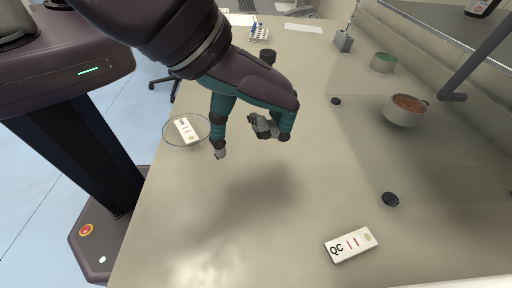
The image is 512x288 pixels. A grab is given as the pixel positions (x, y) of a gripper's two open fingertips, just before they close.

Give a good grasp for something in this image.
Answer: [[317, 248], [379, 240]]

